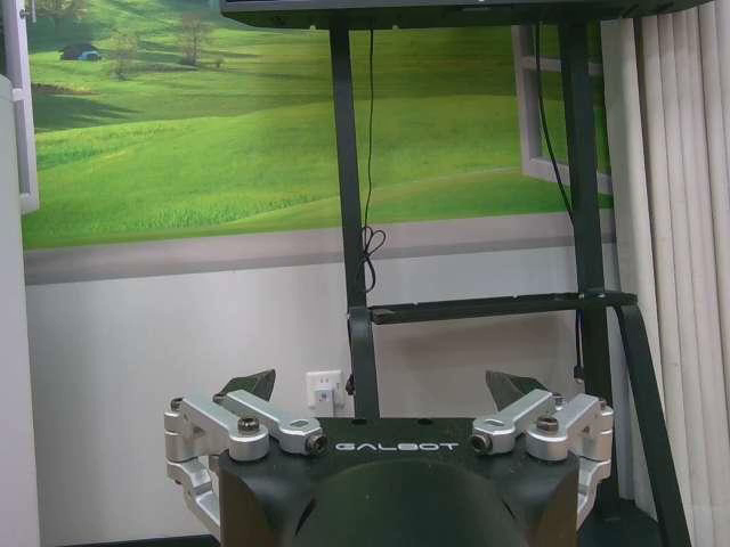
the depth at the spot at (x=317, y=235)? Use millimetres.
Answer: ~1060 mm
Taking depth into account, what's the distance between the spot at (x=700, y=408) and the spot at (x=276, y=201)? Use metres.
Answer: ~1.03 m
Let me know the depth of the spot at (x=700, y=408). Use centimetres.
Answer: ~93 cm
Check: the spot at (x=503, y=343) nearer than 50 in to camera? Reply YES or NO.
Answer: YES
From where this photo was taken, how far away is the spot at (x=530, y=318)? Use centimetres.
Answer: ~107 cm
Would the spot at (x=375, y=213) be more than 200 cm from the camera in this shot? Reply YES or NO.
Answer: NO
